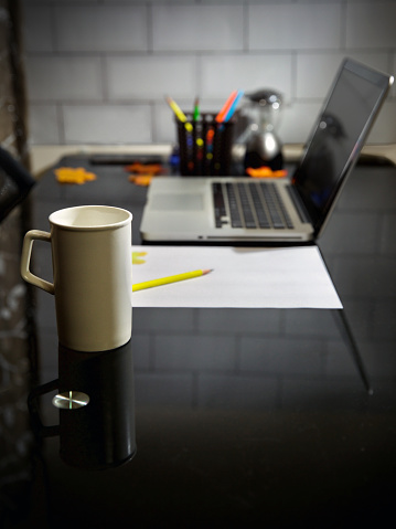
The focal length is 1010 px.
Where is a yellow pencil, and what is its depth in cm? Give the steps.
Location: (169, 279)
Endpoints: (132, 287), (211, 271)
Apparent span = √((211 − 132)² + (287 − 271)²) = 81 px
Actual span ≈ 8.4 cm
Depth = focal length × actual span ÷ apparent span = 1010 × 8.4 ÷ 81 = 104.7 cm
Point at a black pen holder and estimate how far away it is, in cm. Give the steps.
Location: (204, 146)
Endpoints: (203, 113), (206, 176)
Apparent span = √((206 − 203)² + (176 − 113)²) = 63 px
Actual span ≈ 9.5 cm
Depth = focal length × actual span ÷ apparent span = 1010 × 9.5 ÷ 63 = 152.3 cm
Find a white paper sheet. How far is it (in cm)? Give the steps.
Location: (234, 277)
Endpoints: (132, 275), (331, 282)
Apparent span = √((331 − 132)² + (282 − 275)²) = 199 px
Actual span ≈ 21.4 cm
Depth = focal length × actual span ÷ apparent span = 1010 × 21.4 ÷ 199 = 108.6 cm
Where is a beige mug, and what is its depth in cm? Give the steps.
Location: (88, 275)
Endpoints: (79, 207), (97, 350)
Apparent span = √((97 − 79)² + (350 − 207)²) = 144 px
Actual span ≈ 13.0 cm
Depth = focal length × actual span ÷ apparent span = 1010 × 13.0 ÷ 144 = 91.2 cm
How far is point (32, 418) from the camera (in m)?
0.857
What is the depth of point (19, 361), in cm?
93.2
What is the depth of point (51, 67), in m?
1.848
